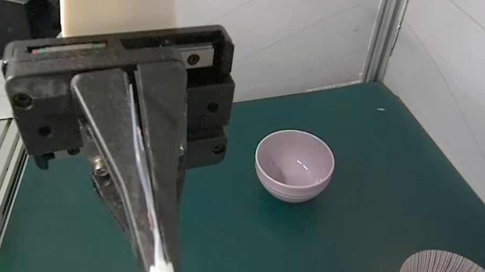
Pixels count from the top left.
The breadth of the lilac bowl at [293, 153] is about 124 millimetres.
